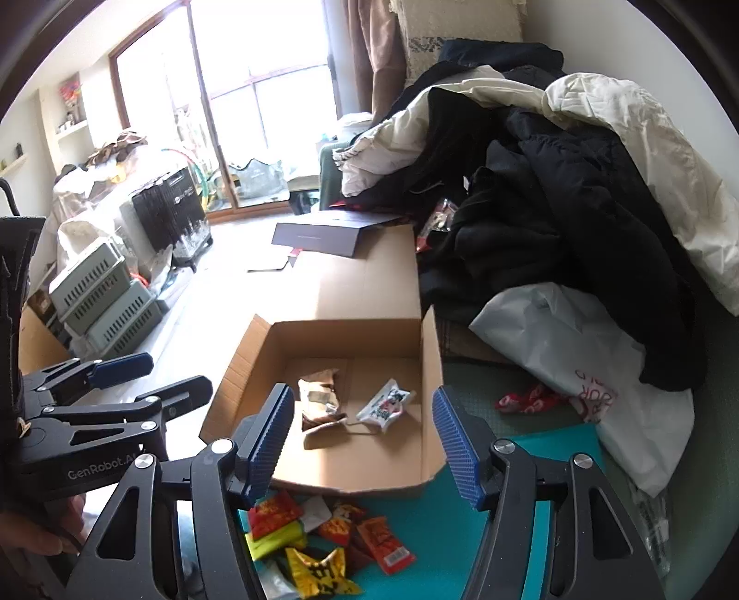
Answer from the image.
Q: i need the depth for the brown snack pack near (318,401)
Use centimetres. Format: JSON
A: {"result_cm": 38.7}
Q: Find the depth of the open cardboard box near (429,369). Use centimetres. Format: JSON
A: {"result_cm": 32.1}
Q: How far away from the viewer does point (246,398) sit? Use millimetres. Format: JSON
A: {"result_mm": 344}
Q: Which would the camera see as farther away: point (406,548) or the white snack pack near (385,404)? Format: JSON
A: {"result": "white snack pack near (385,404)"}
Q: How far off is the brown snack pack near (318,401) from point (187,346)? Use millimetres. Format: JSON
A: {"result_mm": 1023}
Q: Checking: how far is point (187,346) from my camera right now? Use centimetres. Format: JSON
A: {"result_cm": 110.0}
